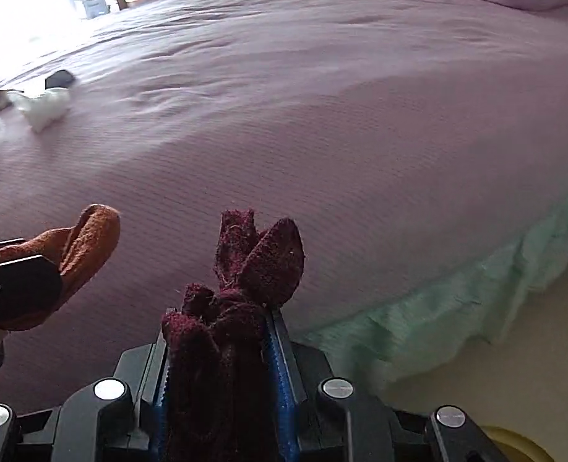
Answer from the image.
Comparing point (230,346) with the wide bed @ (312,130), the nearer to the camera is point (230,346).
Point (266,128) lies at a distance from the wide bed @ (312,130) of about 4 cm.
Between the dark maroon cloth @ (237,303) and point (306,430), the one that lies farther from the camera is the dark maroon cloth @ (237,303).
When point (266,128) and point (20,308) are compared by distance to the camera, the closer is point (20,308).
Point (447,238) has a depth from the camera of 30 cm.
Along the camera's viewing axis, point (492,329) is 51 cm out.
